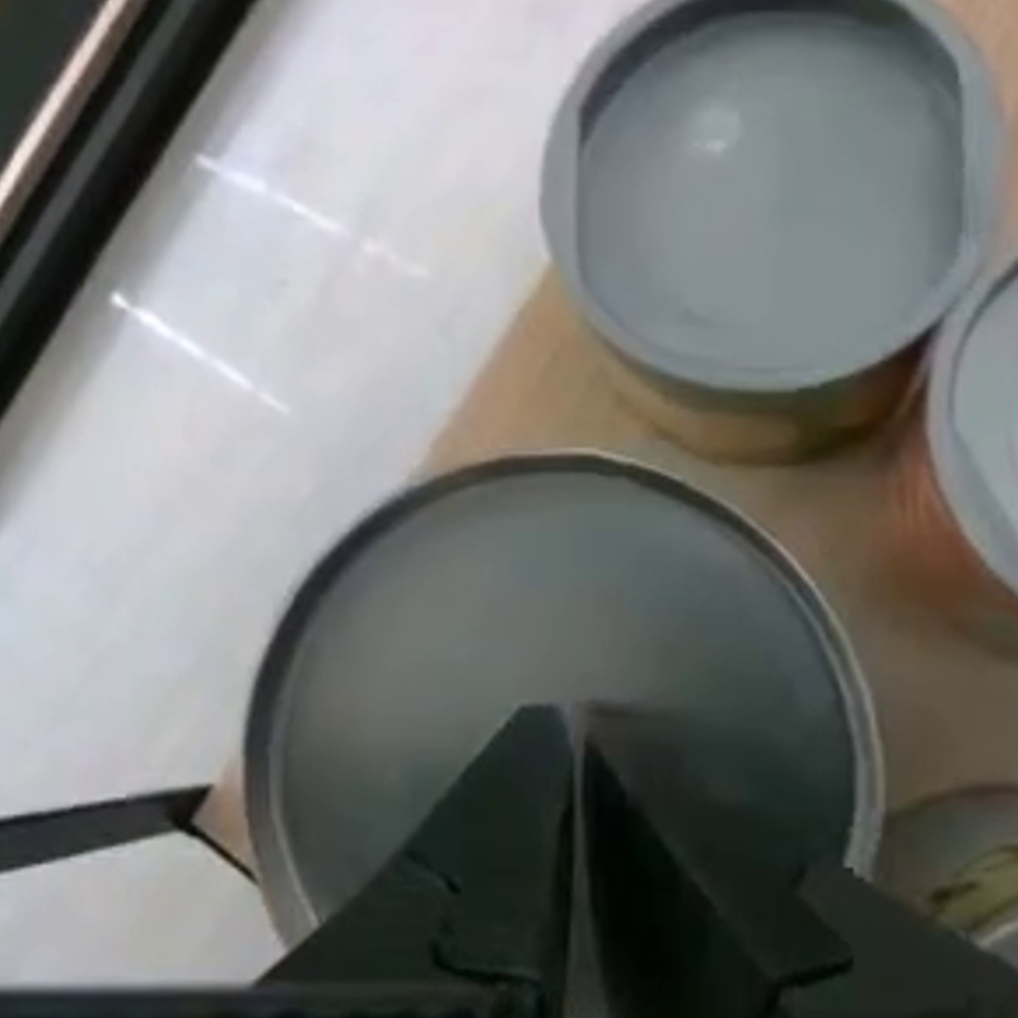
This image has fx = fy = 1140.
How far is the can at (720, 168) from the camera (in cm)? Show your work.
Actual span ~ 6.3 cm
Edge pixels: (576, 83), (946, 303)
Apparent span = sqrt((946 - 576)**2 + (303 - 83)**2) = 430 px
Distance = focal length * actual span / apparent span = 1140 * 6.3 / 430 = 16.7 cm
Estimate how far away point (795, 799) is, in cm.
11.4
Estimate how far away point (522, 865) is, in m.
0.07
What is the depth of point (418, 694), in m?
0.12
